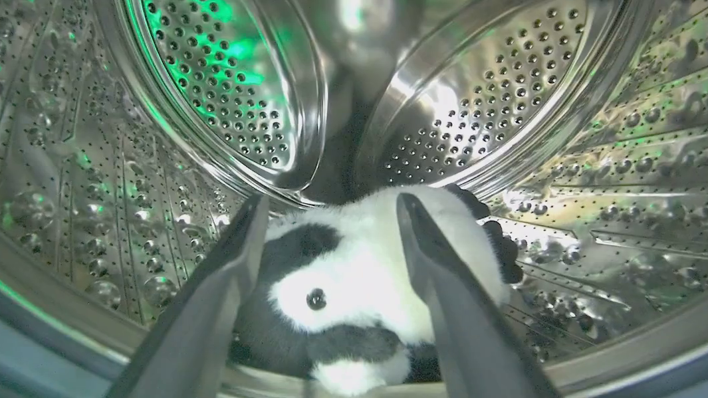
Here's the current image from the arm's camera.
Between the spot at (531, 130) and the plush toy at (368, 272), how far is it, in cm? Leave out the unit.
29.0
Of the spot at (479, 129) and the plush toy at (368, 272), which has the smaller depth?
plush toy at (368, 272)
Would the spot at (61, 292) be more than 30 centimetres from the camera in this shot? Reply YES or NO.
NO
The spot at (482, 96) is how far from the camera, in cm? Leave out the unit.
38.5
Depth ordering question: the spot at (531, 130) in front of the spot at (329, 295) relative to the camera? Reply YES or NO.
NO
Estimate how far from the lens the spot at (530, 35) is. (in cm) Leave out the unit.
34.9
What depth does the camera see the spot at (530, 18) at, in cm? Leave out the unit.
34.1
